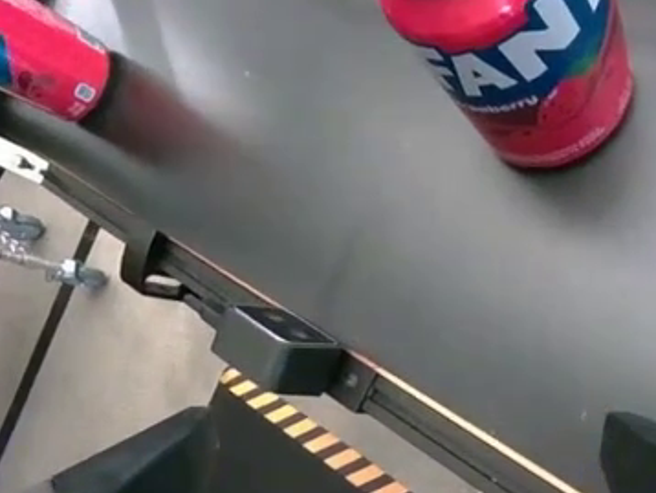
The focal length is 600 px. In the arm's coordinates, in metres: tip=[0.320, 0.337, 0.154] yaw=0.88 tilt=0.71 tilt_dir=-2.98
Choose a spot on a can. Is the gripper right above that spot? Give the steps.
Can: pixel (524, 52)
Going straight down, the gripper lands at: (592, 397)
Gap right in the image ≈ 0.000 m
Gap up in the image ≈ 0.109 m
Image right, in the arm's axes = (cos(yaw), sin(yaw)) = (cos(0.88), sin(0.88)) = (0.637, 0.771)
Image up, in the arm's axes = (-sin(yaw), cos(yaw)) = (-0.771, 0.637)
Move = gap right * image right + gap up * image up = 0.000 * (0.637, 0.771) + 0.109 * (-0.771, 0.637) = (-0.084, 0.069) m
New position = tip + move = (0.320, 0.337) + (-0.084, 0.069) = (0.236, 0.406) m
Length of the move = sqrt((-0.084)^2 + 0.069^2) = 0.109 m
Lined up (within 0.02 m)? 0.109 >= 0.02, so no
